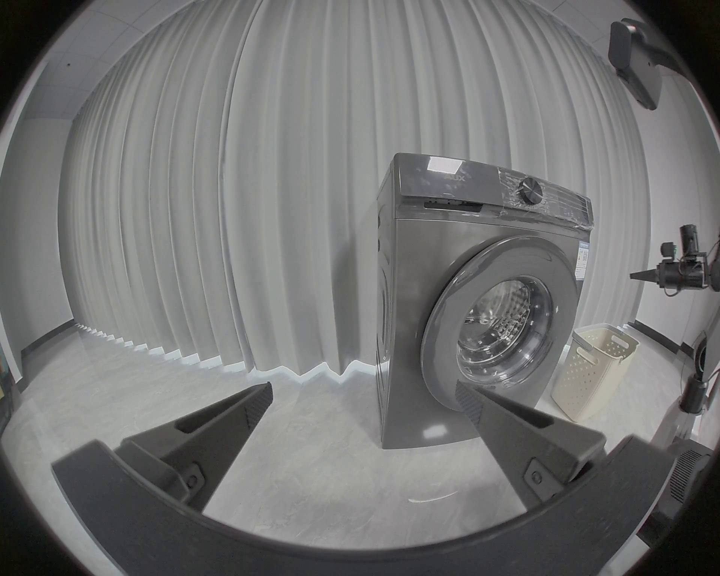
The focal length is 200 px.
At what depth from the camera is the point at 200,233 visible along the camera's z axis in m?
0.729

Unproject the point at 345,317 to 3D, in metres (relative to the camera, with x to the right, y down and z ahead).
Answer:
(-0.059, 0.134, 0.857)

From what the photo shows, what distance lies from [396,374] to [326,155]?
2.463 ft

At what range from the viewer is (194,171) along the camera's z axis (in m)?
0.634

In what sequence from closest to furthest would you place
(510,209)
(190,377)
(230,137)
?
(510,209)
(230,137)
(190,377)

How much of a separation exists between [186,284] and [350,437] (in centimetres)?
105.4

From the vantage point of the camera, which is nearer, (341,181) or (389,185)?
(389,185)

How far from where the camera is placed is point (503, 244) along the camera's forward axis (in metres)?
0.343

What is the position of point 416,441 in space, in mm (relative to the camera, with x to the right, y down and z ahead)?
(189, 511, 525)

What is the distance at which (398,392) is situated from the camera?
0.450 metres

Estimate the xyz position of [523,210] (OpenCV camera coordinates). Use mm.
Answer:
(343, -161, 312)

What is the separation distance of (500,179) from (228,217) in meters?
0.921

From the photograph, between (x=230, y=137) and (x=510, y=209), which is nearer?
(x=510, y=209)

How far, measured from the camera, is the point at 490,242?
0.343 m

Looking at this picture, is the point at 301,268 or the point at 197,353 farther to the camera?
the point at 197,353

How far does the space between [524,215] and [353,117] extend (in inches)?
29.83

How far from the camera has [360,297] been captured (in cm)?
86.2

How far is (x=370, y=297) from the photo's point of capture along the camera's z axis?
848 mm

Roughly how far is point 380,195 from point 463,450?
3.004 ft

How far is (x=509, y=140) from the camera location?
58.5cm

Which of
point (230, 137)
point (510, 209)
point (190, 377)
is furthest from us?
point (190, 377)

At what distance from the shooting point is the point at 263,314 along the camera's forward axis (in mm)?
859

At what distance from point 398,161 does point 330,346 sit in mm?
799
